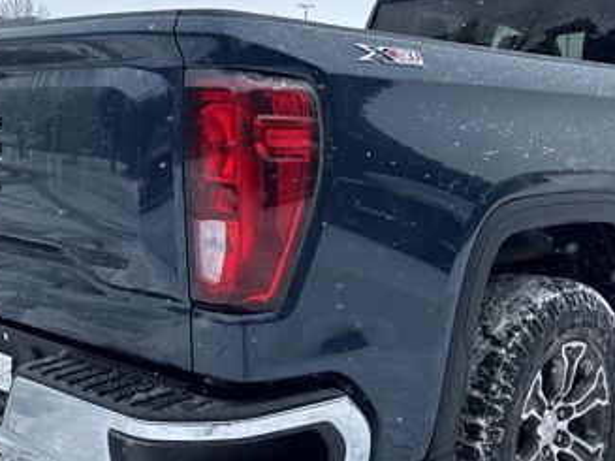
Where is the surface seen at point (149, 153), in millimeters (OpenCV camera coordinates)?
(-311, -152, 1820)

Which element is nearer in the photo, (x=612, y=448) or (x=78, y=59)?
(x=78, y=59)

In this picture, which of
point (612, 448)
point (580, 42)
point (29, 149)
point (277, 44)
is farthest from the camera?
point (580, 42)

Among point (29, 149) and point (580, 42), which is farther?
point (580, 42)

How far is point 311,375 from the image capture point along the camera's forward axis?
1.83m

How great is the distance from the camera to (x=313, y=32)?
1.86 m

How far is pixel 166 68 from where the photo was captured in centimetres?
181

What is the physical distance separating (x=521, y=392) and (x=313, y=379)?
65cm

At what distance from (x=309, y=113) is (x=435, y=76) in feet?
1.32

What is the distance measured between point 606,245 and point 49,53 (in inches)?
66.0

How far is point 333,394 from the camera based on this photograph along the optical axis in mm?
1839

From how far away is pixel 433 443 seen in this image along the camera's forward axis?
2.06 m

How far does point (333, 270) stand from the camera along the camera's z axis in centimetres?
181

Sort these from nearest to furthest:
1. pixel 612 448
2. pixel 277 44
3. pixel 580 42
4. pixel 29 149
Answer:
pixel 277 44, pixel 29 149, pixel 612 448, pixel 580 42

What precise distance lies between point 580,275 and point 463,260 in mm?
965

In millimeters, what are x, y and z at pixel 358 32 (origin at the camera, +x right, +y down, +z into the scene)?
(112, -428, 1954)

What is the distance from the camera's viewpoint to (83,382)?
6.23 ft

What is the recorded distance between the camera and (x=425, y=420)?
2020 millimetres

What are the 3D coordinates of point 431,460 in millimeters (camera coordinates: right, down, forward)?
(292, 542, 2070)

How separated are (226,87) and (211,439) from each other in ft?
2.20

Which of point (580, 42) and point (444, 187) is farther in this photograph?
point (580, 42)

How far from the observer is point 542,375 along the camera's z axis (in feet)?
7.73

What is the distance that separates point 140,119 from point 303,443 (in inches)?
29.7
